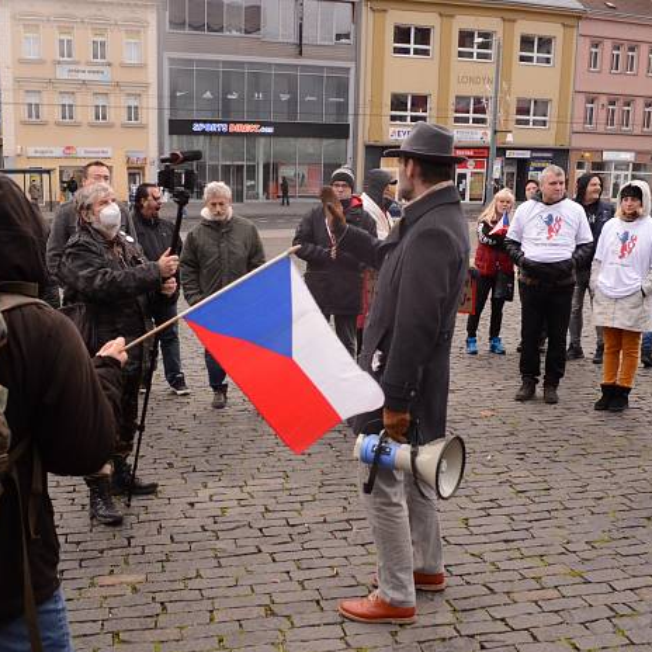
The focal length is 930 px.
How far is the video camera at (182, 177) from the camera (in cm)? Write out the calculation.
Edge pixels: (182, 150), (182, 205)
Real size ≈ 31.6 cm
Apparent size = 205 − 150 = 55 px
Distance = focal length × real size ÷ apparent size = 930 × 31.6 ÷ 55 = 534.3 cm
